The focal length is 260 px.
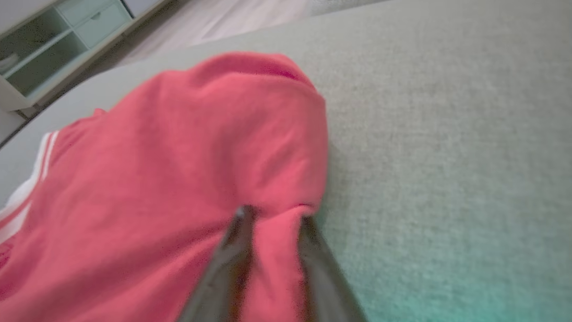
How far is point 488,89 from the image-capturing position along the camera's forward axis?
12.6cm

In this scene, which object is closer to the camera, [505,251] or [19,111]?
[505,251]

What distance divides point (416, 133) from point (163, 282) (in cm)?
12.0

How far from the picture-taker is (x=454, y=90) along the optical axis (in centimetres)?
13.2

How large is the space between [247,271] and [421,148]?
8.8 centimetres

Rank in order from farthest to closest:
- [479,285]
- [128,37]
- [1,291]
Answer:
[128,37], [1,291], [479,285]

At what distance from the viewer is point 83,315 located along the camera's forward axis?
0.267ft

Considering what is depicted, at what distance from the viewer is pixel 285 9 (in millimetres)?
1501

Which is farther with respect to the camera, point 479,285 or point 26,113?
point 26,113

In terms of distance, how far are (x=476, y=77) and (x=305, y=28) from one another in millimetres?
164

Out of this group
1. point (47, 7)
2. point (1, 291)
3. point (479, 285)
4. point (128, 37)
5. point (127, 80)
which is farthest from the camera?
point (128, 37)

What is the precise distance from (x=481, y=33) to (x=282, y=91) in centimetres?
14.0

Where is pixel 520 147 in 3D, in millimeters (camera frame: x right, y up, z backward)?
(89, 5, -101)

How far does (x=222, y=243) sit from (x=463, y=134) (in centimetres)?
10.6

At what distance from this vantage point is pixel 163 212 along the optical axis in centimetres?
9.4

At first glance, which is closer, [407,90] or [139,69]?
[407,90]

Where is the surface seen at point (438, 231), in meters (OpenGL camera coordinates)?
(0.052, -0.024, -0.089)

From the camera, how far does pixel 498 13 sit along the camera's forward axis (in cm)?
17.2

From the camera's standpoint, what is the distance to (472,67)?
0.459 feet

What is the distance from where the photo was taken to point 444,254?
0.083m

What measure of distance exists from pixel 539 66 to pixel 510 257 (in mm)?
102

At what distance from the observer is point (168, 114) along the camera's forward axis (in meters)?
0.105

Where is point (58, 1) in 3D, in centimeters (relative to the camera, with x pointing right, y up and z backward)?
(-136.6, 96.8, -151.3)
